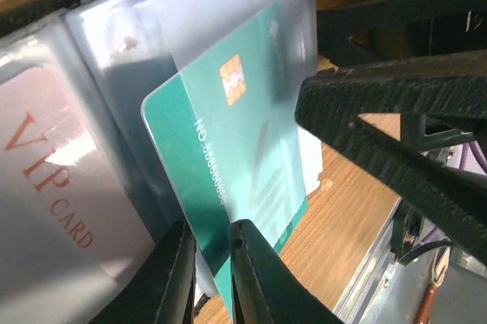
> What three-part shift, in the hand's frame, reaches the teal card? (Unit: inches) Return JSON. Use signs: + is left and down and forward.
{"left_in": -0.1, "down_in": -1.3, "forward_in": 0.3}
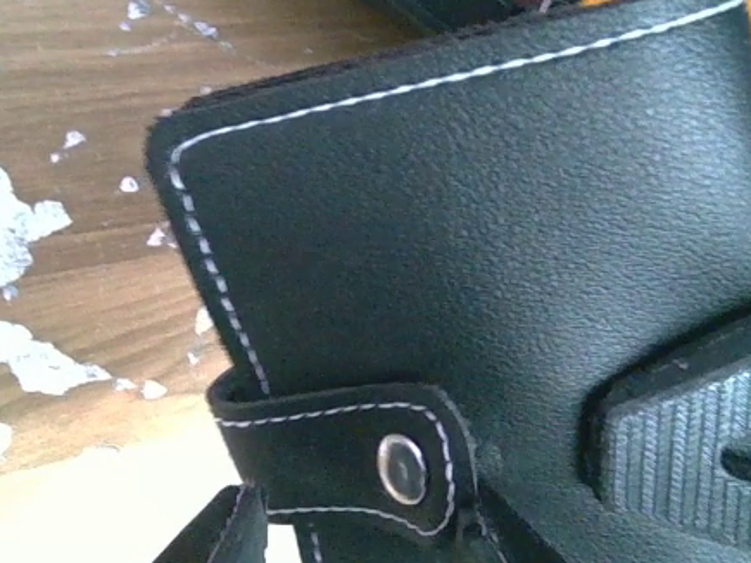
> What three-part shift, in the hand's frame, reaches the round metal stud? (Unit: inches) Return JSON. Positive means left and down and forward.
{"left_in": -0.2, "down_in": -0.7, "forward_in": -0.2}
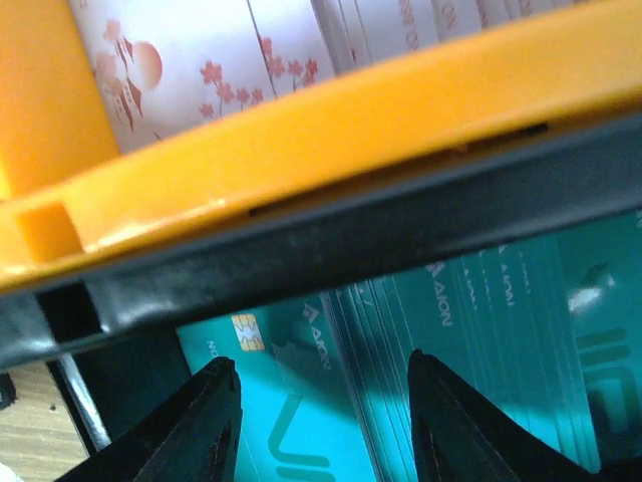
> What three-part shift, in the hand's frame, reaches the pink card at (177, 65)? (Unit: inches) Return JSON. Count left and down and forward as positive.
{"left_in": 1.5, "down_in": -2.7, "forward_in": 1.6}
